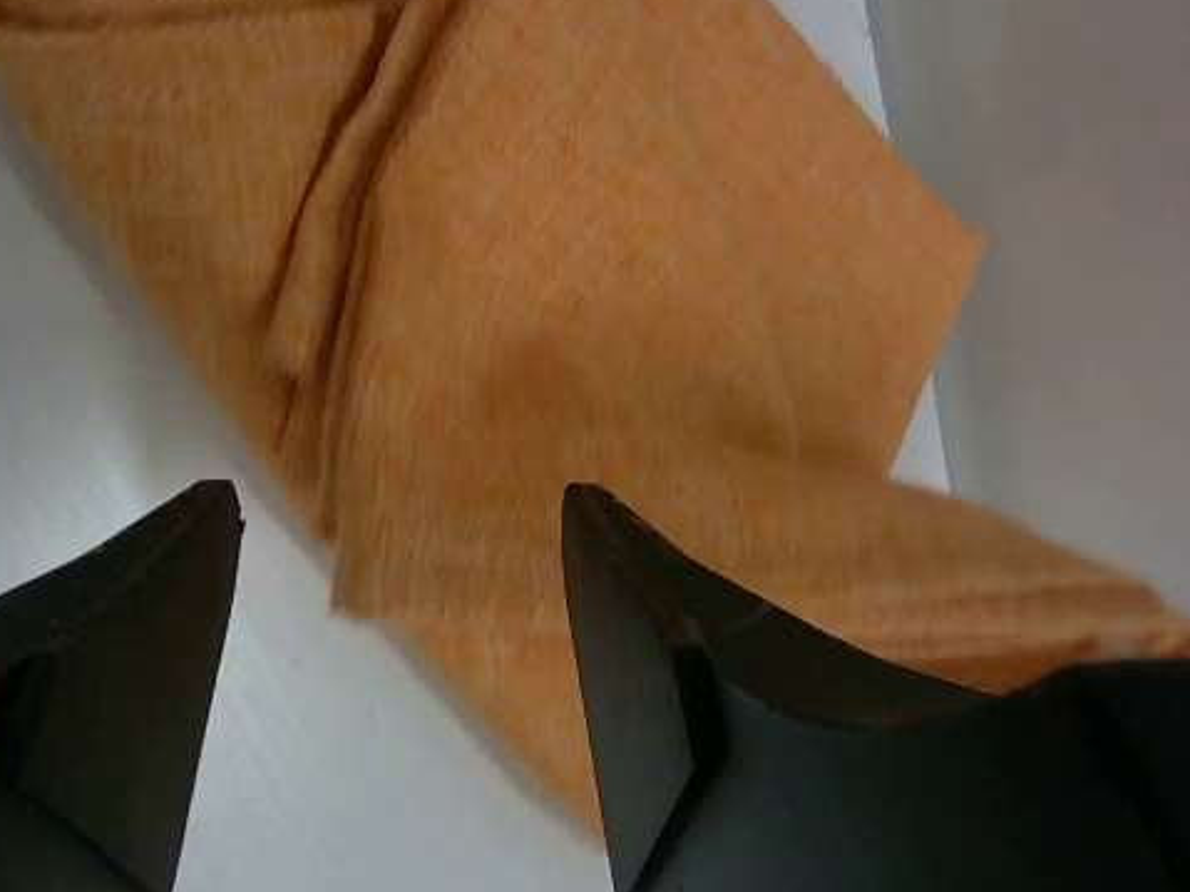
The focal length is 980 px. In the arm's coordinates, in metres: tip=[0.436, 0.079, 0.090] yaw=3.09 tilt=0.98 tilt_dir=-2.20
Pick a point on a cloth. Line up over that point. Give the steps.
Cloth: pixel (386, 137)
Where the gripper would land: (191, 436)
Offset right in the picture ≈ 0.033 m
Offset up in the picture ≈ 0.063 m
Picture right, in the arm's axes = (cos(yaw), sin(yaw)) = (cos(3.09), sin(3.09)) = (-0.999, 0.052)
Picture up, in the arm's axes = (-sin(yaw), cos(yaw)) = (-0.052, -0.999)
Move = offset right × picture right + offset up × picture up = 0.033 × (-0.999, 0.052) + 0.063 × (-0.052, -0.999) = (-0.036, -0.061) m
Target = tip + move = (0.436, 0.079) + (-0.036, -0.061) = (0.400, 0.018) m
Length of the move = √((-0.036)² + (-0.061)²) = 0.071 m
Lined up before moving (within 0.02 m)? 0.071 ≥ 0.02, so no
